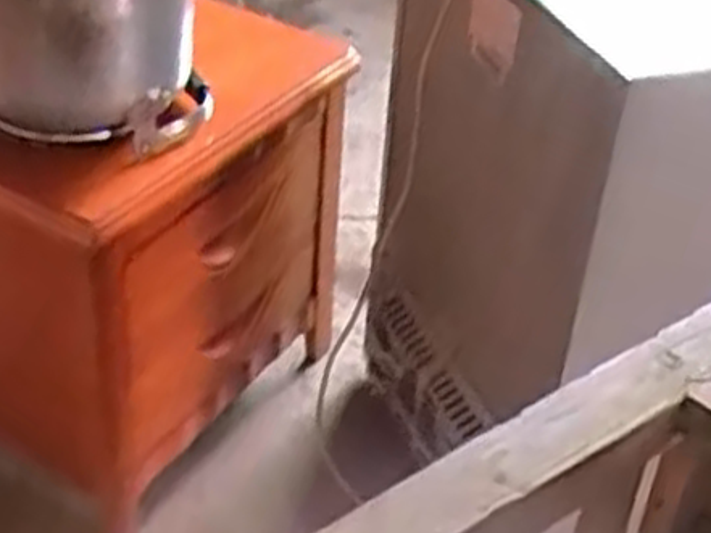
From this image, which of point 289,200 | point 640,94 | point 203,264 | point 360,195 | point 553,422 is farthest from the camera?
point 360,195

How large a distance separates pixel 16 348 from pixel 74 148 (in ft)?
0.936

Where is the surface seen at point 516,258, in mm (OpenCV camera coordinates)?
(182, -9, 1293)

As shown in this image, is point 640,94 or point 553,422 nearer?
point 553,422

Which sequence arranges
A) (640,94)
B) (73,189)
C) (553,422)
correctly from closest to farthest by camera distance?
(553,422)
(640,94)
(73,189)

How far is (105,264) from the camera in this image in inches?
42.79

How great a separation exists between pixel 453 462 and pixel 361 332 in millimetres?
982

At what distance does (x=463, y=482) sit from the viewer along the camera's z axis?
60.0cm

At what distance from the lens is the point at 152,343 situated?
1245 mm

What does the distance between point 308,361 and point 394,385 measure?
7.27 inches

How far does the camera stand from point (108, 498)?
128.5 centimetres

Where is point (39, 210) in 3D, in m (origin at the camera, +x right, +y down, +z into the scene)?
(-0.303, -0.054, 1.090)

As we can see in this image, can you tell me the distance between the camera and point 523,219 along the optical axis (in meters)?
1.237

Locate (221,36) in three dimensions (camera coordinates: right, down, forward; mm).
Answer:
(-154, -266, 1311)

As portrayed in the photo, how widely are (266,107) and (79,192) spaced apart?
266 millimetres

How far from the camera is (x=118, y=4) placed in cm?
103.2

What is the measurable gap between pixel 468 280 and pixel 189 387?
1.187 feet

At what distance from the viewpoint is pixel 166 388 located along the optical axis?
4.178 feet

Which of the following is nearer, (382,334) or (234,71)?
(234,71)

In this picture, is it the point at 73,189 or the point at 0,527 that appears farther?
the point at 0,527

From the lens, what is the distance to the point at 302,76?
4.205 feet

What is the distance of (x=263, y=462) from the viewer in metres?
1.427

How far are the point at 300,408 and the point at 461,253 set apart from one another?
0.330 m
